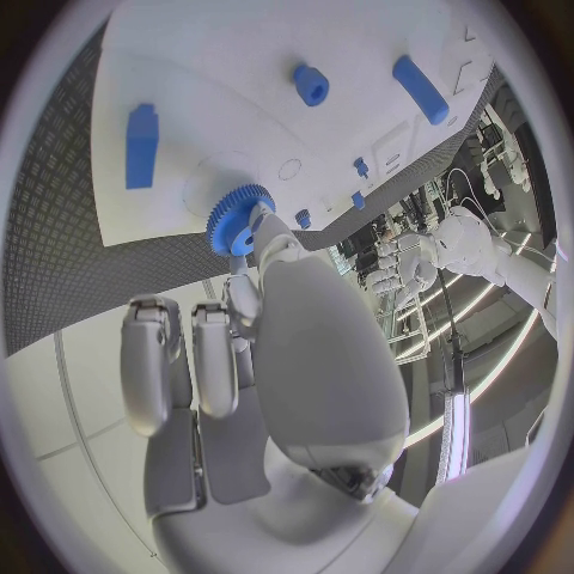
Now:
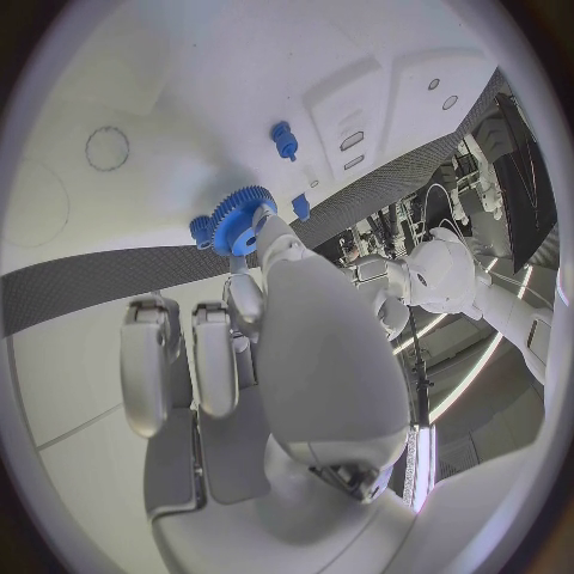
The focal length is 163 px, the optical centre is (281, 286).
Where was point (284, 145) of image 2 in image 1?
[360, 172]
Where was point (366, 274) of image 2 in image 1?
[404, 245]
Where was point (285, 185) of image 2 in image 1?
[350, 189]
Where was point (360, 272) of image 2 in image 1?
[400, 244]
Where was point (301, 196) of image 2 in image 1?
[358, 193]
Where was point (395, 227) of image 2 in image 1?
[426, 207]
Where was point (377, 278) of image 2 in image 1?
[412, 247]
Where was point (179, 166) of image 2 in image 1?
[309, 182]
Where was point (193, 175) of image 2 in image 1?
[312, 186]
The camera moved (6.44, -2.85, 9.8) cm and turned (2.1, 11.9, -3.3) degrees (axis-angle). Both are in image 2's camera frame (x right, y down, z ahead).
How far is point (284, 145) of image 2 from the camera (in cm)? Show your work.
Match in image 1: (360, 172)
Lens distortion: too large to triangulate
Depth by eye ~ 8.9 cm
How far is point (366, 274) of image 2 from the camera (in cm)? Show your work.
Match in image 1: (404, 245)
Lens distortion: too large to triangulate
Depth by eye ~ 20.1 cm
